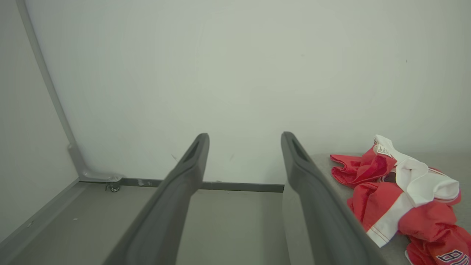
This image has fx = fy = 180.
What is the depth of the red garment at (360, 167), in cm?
37.4
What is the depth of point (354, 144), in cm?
74.8
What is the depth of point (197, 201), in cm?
87.9
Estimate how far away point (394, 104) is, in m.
0.65
